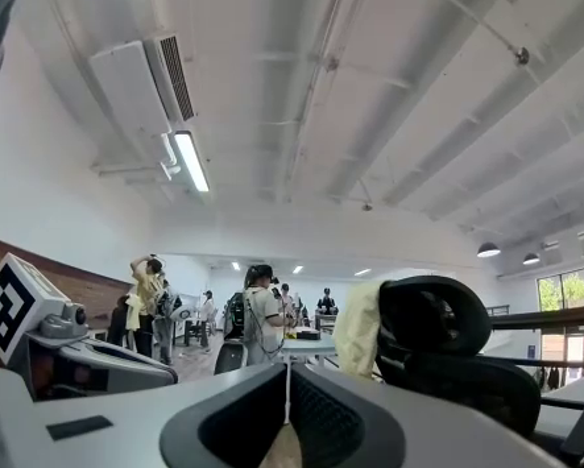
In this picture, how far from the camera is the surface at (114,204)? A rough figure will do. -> About 118 inches.
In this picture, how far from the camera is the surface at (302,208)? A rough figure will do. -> About 176 inches.
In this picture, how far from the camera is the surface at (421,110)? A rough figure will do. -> About 92 inches.
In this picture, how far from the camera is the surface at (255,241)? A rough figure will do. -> About 168 inches.
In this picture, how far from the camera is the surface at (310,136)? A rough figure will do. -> About 117 inches.
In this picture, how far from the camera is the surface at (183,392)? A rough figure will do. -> About 2 inches.
